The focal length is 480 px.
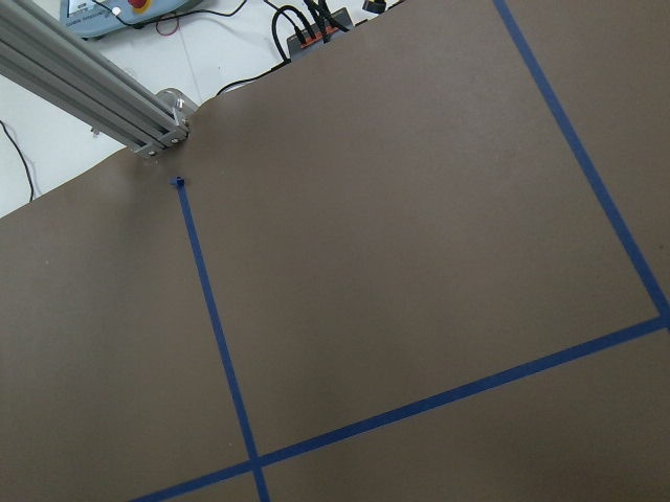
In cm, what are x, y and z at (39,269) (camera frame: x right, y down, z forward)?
(-37.9, 2.5, 61.7)

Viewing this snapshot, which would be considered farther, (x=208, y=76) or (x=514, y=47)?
(x=208, y=76)

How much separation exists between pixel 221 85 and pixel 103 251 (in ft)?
0.98

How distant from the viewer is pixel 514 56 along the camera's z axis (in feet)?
1.58

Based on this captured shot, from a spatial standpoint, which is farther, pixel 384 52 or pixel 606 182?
pixel 384 52

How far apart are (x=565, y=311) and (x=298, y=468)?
28.7cm

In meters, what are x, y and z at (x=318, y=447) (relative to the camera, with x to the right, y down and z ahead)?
(-0.017, 0.189, 0.463)

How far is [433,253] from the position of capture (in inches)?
18.38

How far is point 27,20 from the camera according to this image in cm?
38.0

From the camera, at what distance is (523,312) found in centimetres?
43.2

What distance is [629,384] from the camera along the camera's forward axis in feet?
1.30

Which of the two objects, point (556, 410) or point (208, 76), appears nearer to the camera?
point (556, 410)

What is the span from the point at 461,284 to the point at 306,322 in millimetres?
158

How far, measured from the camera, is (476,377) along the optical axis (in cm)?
43.3

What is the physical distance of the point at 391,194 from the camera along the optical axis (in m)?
0.49

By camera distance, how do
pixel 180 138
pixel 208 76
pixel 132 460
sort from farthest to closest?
pixel 208 76 > pixel 180 138 > pixel 132 460

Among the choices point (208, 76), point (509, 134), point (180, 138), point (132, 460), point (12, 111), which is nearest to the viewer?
point (509, 134)

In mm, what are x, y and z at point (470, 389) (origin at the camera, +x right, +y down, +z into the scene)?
(120, 125, 433)

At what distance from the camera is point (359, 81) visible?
529mm

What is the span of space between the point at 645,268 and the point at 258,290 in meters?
0.36

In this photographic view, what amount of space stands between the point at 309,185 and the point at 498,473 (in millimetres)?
329

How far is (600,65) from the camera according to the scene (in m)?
0.45

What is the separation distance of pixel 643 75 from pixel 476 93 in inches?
5.78
